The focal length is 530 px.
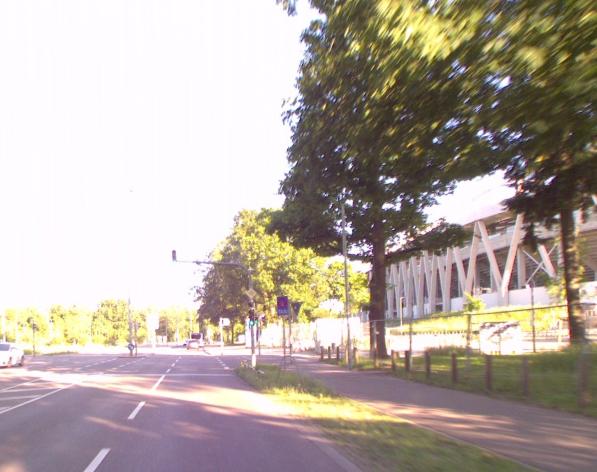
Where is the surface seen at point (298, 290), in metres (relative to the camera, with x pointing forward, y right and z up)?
(77.53, -0.42, -7.70)

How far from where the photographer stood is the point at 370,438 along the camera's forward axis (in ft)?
26.0

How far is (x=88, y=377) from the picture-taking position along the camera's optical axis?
19642 millimetres

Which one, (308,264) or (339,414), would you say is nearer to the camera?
(339,414)

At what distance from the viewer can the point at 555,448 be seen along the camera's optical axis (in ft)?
24.0

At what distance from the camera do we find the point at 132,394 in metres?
14.0

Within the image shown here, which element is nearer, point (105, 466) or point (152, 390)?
point (105, 466)

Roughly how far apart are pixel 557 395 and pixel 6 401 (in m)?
12.4

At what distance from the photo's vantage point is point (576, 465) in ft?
20.9

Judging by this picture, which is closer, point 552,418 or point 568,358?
point 552,418

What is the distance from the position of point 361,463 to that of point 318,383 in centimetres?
965

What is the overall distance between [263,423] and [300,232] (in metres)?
20.9

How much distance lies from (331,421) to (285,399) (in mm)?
3672

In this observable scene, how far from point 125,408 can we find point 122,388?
4.86m

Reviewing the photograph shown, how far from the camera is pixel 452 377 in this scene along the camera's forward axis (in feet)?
51.6

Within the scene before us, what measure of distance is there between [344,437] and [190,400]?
5907 mm

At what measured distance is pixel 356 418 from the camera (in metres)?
9.75

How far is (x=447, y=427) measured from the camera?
29.0 feet

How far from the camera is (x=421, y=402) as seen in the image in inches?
473

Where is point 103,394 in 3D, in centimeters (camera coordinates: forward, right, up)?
(1381, -546, -431)

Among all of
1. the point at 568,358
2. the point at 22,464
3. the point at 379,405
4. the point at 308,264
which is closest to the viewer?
the point at 22,464

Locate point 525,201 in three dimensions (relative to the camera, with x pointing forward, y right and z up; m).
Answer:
(27.78, 9.85, 1.21)

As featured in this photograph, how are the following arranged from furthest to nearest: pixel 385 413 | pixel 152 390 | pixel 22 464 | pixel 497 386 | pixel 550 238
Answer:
pixel 550 238 > pixel 152 390 > pixel 497 386 > pixel 385 413 > pixel 22 464
